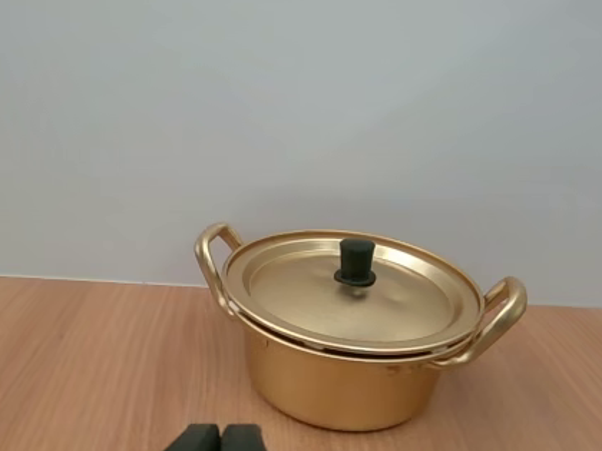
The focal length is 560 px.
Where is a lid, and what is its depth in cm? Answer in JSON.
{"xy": [338, 291], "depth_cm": 34.6}
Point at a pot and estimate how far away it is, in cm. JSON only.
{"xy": [354, 319], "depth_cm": 32.1}
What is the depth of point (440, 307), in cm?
34.2
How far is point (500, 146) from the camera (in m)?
0.452
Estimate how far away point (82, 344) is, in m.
0.408
